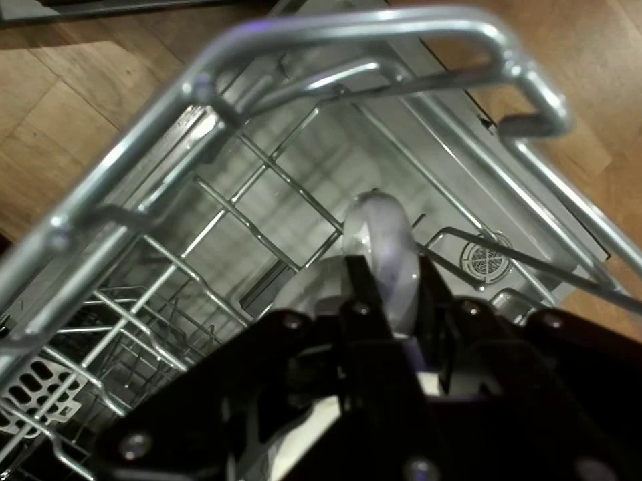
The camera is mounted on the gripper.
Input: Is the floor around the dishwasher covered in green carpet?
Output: No, the floor is brown and looks like wood, not green carpet.
Input: For this image, determine the depth of the spot at pixel (362, 159). Round it.
Output: It's about 0.67 metres away.
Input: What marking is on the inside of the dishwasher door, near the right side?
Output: There is a round, vent-like cover with a pattern of small slots.
Input: Distance from the grey basket near (31, 395) to the spot at pixel (362, 159)? Round it.
Output: Somewhere around 0.47 metres.
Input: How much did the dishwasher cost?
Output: The photo can't show that.
